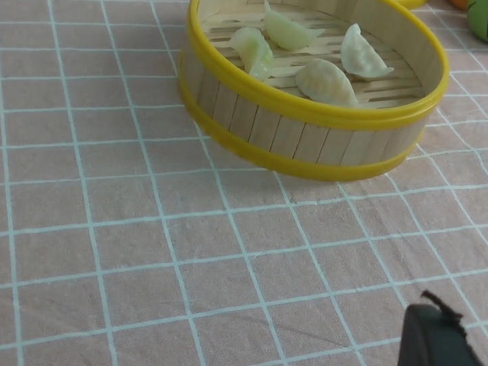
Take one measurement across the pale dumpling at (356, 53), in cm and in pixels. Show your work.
Real size ~ 4.6 cm
Edge pixels: (344, 38), (376, 78)
Size in pixels = sqrt((376 - 344)**2 + (78 - 38)**2) = 51 px
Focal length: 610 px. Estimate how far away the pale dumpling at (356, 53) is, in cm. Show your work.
Depth = focal length * real size / size in pixels = 610 * 4.6 / 51 = 55.0 cm
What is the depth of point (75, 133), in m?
0.46
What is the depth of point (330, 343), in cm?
38.1
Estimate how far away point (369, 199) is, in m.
0.48
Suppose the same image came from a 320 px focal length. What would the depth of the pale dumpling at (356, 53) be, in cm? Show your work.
Depth = focal length * real size / size in pixels = 320 * 4.6 / 51 = 28.9 cm
